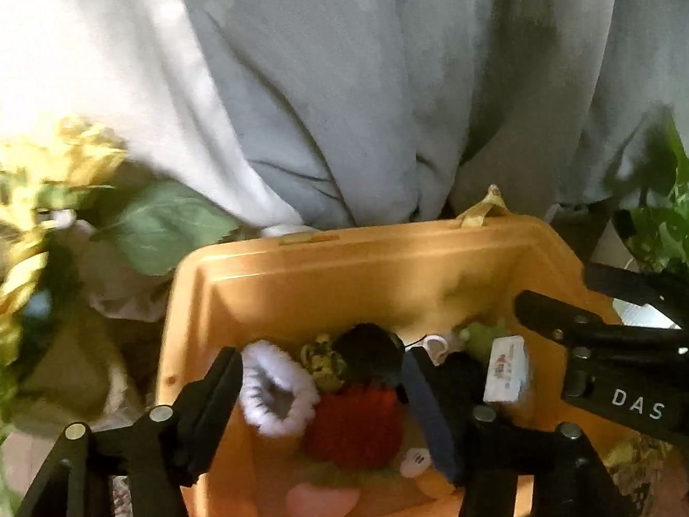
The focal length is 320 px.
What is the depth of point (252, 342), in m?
0.25
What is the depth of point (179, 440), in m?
0.07
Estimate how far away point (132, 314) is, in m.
0.32
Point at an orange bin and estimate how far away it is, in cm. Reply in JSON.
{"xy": [326, 277], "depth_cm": 21.9}
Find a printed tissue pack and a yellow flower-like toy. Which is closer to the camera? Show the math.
Printed tissue pack: pixel (506, 372), depth ≈ 18.6 cm
Yellow flower-like toy: pixel (324, 364), depth ≈ 23.1 cm
Comparison: 18.6 < 23.1
Answer: printed tissue pack
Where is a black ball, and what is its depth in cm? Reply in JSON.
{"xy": [370, 349], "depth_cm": 23.5}
